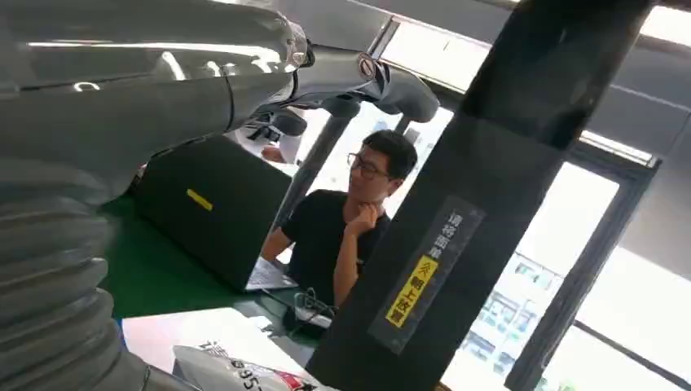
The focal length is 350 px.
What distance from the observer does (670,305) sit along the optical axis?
1.349 metres

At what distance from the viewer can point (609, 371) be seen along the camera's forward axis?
139.4cm
